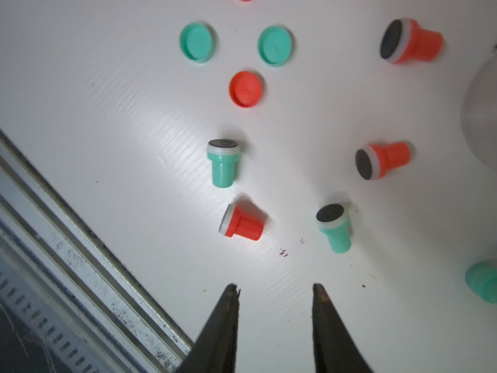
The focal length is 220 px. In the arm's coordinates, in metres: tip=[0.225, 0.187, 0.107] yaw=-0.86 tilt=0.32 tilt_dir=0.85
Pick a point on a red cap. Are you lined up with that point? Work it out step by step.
Red cap: pixel (245, 84)
Where the gripper would land: (281, 219)
Gap right in the image ≈ -0.031 m
Gap up in the image ≈ 0.108 m
Image right, in the arm's axes = (cos(yaw), sin(yaw)) = (cos(-0.86), sin(-0.86)) = (0.652, -0.758)
Image up, in the arm's axes = (-sin(yaw), cos(yaw)) = (0.758, 0.652)
Move = gap right × image right + gap up × image up = -0.031 × (0.652, -0.758) + 0.108 × (0.758, 0.652) = (0.062, 0.094) m
New position = tip + move = (0.225, 0.187) + (0.062, 0.094) = (0.287, 0.281) m
Length of the move = √(0.062² + 0.094²) = 0.113 m
Lined up (within 0.02 m)? 0.113 ≥ 0.02, so no
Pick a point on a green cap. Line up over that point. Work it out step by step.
Green cap: pixel (196, 41)
Where the gripper would land: (281, 219)
Gap right in the image ≈ -0.071 m
Gap up in the image ≈ 0.139 m
Image right, in the arm's axes = (cos(yaw), sin(yaw)) = (cos(-0.86), sin(-0.86)) = (0.652, -0.758)
Image up, in the arm's axes = (-sin(yaw), cos(yaw)) = (0.758, 0.652)
Move = gap right × image right + gap up × image up = -0.071 × (0.652, -0.758) + 0.139 × (0.758, 0.652) = (0.059, 0.144) m
New position = tip + move = (0.225, 0.187) + (0.059, 0.144) = (0.284, 0.331) m
Length of the move = √(0.059² + 0.144²) = 0.156 m
Lined up to begin with (within 0.02 m)? 0.156 ≥ 0.02, so no
